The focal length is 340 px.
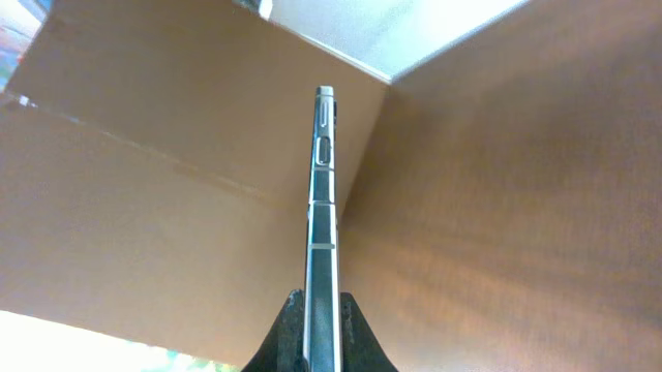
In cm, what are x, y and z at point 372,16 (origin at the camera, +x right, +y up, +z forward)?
(9.2, 34.6, 68.4)

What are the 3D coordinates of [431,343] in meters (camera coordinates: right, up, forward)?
(0.133, -0.203, 0.428)

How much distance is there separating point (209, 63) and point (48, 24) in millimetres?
342

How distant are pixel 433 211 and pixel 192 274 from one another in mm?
564

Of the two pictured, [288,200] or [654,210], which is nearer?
[654,210]

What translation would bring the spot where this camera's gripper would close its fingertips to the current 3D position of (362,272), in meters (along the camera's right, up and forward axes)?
(0.068, -0.137, 0.565)

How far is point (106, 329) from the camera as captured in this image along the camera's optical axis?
0.714 meters

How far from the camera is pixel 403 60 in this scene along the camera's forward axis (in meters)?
0.794

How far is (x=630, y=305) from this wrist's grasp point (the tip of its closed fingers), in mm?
293

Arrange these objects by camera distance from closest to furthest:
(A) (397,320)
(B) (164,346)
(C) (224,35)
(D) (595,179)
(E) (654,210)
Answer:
1. (E) (654,210)
2. (D) (595,179)
3. (A) (397,320)
4. (B) (164,346)
5. (C) (224,35)

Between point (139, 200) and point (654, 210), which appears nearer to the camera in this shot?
point (654, 210)

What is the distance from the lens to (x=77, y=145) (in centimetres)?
72.8

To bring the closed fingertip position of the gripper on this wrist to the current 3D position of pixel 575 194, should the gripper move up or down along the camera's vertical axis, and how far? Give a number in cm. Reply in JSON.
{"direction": "up", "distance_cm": 2.5}

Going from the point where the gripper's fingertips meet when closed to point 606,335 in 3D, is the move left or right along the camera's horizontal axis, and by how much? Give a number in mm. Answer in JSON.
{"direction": "right", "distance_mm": 222}

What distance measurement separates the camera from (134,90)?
767mm

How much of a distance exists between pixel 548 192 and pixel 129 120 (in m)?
0.813

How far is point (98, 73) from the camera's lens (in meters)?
0.749

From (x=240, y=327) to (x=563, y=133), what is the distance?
0.745 m

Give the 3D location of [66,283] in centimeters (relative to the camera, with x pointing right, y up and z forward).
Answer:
(-55.1, -20.9, 70.1)

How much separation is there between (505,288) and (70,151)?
33.67 inches

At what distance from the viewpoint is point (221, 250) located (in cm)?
79.6

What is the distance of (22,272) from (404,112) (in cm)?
87.6

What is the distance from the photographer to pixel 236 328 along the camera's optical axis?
2.594ft

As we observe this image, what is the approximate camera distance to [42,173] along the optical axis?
27.82 inches

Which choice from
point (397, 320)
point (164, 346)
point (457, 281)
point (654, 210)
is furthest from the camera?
point (164, 346)

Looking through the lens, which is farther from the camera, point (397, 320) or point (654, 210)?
point (397, 320)

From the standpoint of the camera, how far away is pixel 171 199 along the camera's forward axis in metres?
0.773
